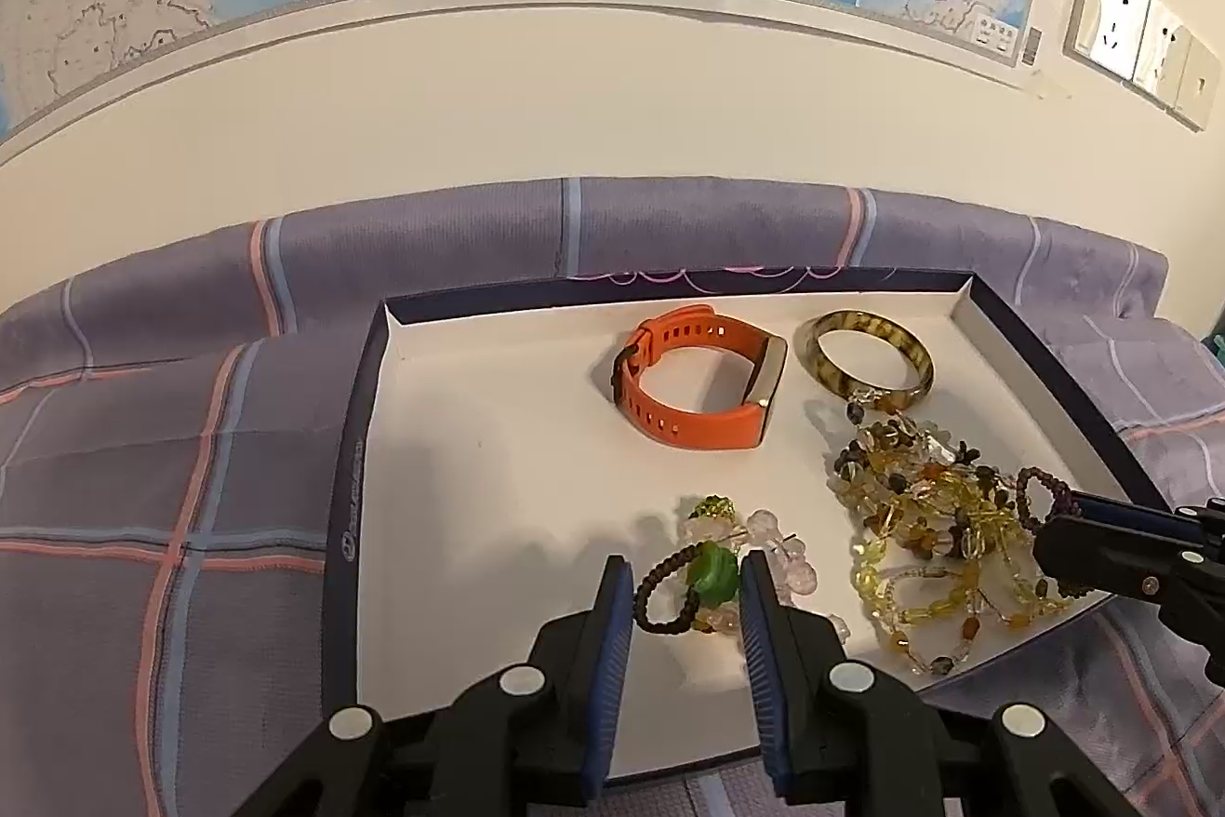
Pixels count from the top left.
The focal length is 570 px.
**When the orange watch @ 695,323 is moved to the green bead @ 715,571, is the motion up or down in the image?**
Down

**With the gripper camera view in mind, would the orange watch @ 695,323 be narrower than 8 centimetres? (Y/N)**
Y

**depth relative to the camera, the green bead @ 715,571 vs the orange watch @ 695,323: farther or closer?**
Closer

